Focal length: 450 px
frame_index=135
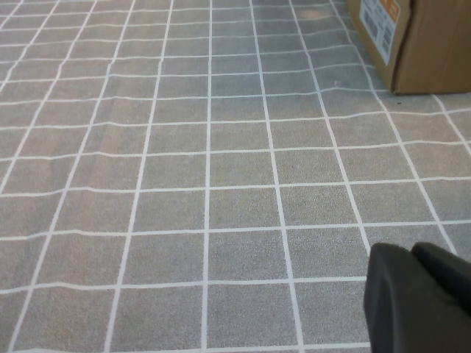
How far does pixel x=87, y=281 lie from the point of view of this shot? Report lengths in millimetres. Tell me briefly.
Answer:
255 millimeters or so.
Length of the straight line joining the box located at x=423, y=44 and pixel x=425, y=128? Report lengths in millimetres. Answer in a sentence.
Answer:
It comes to 66 millimeters.
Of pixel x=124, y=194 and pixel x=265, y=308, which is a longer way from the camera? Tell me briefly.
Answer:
Farther: pixel x=124, y=194
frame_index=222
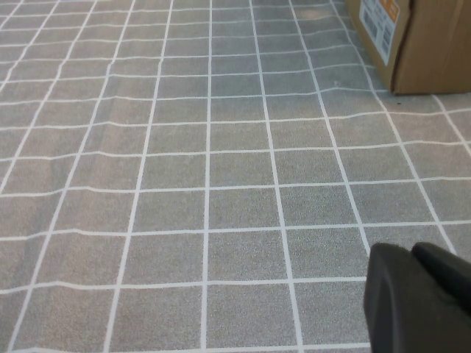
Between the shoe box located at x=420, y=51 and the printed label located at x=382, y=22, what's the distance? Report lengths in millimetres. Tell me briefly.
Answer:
Roughly 60 millimeters in a straight line.
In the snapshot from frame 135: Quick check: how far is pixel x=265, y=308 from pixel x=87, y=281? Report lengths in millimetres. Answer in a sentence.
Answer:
It's about 102 millimeters.
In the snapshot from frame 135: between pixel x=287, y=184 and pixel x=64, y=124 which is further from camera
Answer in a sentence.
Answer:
Pixel x=64, y=124 is deeper.
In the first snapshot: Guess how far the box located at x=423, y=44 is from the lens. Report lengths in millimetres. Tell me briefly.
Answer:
About 352 millimeters from the camera.
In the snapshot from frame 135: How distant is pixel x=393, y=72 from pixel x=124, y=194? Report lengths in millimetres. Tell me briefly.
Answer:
Roughly 243 millimeters in a straight line.
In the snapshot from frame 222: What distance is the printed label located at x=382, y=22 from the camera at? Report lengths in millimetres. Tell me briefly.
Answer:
Roughly 399 millimeters.
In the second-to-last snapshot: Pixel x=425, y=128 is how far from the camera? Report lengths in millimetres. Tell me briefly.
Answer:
Estimated at 352 millimeters.
